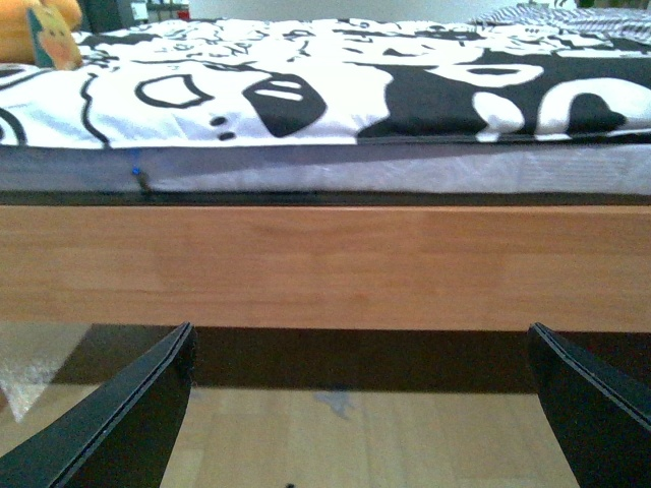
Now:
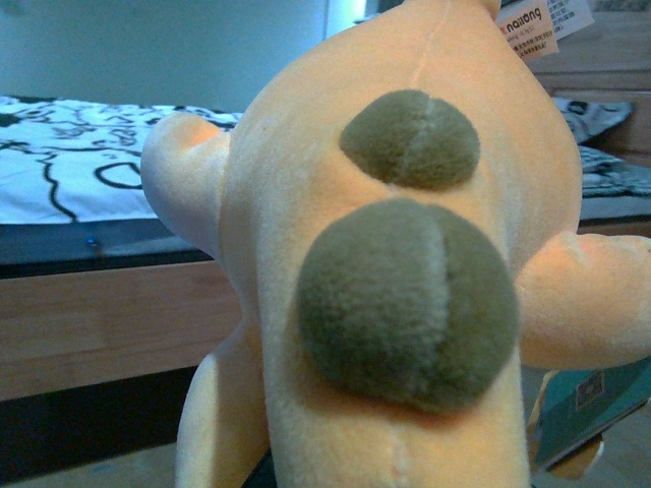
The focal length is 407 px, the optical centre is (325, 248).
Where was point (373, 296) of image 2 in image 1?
out of view
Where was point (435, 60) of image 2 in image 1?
out of view
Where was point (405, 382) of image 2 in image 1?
out of view
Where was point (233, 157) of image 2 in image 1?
out of view
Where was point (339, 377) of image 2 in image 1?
moved
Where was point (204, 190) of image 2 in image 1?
out of view
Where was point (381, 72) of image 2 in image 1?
out of view
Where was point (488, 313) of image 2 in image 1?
out of view
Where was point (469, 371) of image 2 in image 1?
out of view
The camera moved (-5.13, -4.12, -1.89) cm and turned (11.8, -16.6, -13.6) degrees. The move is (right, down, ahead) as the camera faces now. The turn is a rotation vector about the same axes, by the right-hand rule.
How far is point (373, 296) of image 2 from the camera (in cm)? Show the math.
Same point in image 1: out of view, so can't triangulate
Estimated depth ≈ 5.4 cm
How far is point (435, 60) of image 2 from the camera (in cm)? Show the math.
Same point in image 1: out of view, so can't triangulate
Estimated depth ≈ 10.1 cm
